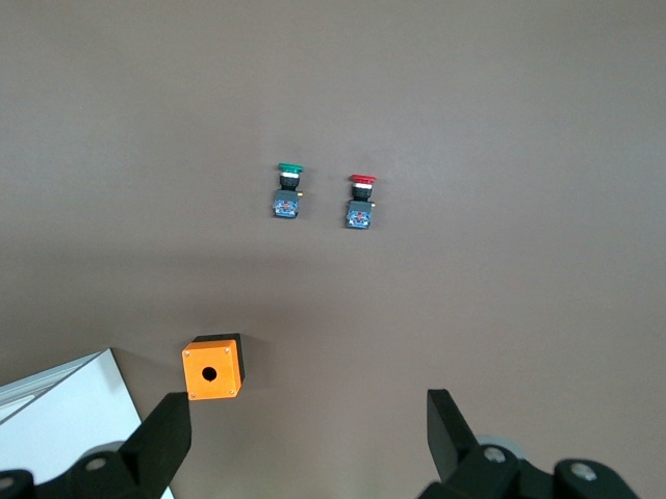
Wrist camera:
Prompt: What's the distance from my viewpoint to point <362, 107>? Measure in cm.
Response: About 60.0 centimeters.

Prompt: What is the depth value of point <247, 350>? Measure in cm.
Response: About 65.2 centimeters.

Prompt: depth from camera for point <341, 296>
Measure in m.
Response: About 0.640 meters.

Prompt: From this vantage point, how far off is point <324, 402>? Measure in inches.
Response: About 26.2 inches.

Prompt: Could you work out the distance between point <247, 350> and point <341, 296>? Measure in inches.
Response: About 7.0 inches.

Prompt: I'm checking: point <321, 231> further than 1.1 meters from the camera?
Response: No.

